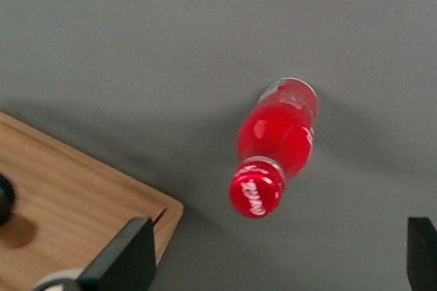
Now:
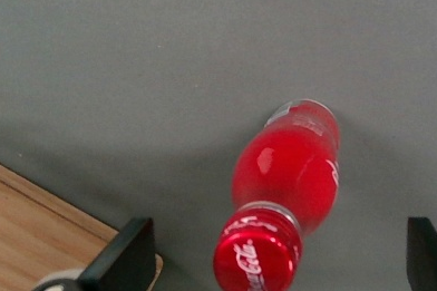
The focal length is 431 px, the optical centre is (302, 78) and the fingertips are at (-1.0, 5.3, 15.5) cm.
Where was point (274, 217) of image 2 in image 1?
[267, 166]
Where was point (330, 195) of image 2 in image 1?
[306, 152]
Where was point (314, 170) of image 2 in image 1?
[294, 134]
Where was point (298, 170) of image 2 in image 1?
[282, 135]
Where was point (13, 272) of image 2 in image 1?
[78, 214]
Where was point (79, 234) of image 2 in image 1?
[119, 188]
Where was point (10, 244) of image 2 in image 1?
[71, 194]
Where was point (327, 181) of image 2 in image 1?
[303, 142]
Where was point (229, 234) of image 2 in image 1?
[238, 176]
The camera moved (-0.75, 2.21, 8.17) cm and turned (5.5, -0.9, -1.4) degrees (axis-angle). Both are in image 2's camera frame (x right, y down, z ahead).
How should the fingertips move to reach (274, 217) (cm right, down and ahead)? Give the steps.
Match in image 1: (267, 166)
Lens distortion: small
Without the rotation = (267, 166) rotated by (-5.5, 0.9, 1.4) degrees = (270, 209)
Disparity in y = 209 − 217 = -8 px, too small to triangulate
Depth by eye ≈ 14.7 cm
Right of the camera = (x − centre x) × depth ÷ focal length = (274 − 302) × 14.7 ÷ 431 = -1.0 cm
Down from the camera = (y − centre y) × depth ÷ focal length = (217 − 78) × 14.7 ÷ 431 = 4.7 cm
Offset = (right, down, depth) − fingertips = (-1.0, 4.7, 14.7) − (-1.0, 5.3, 15.5) = (0.0, -0.6, -0.8) cm
If I closed now, would that point be between the fingertips? yes
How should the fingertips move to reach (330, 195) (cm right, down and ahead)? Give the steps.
Match in image 1: (306, 152)
Lens distortion: small
Without the rotation = (306, 152) rotated by (-5.5, 0.9, 1.4) degrees = (311, 196)
Disparity in x = 311 − 330 = -19 px
Pixels from centre = 311 − 302 = 9 px
Depth = (focal length × move right − pixels from centre × move ahead) ÷ disparity = (431 × (-0.75) − 9 × 8.17) ÷ (-19) = (-323.25 − 73.53) ÷ (-19) = -396.78 ÷ (-19) = 20.9 cm
Right of the camera = (x − centre x) × depth ÷ focal length = (330 − 302) × 20.9 ÷ 431 = 1.4 cm
Down from the camera = (y − centre y) × depth ÷ focal length = (195 − 78) × 20.9 ÷ 431 = 5.7 cm
Offset = (right, down, depth) − fingertips = (1.4, 5.7, 20.9) − (-1.0, 5.3, 15.5) = (2.4, 0.4, 5.4) cm
If I closed now, would that point be between the fingertips? no
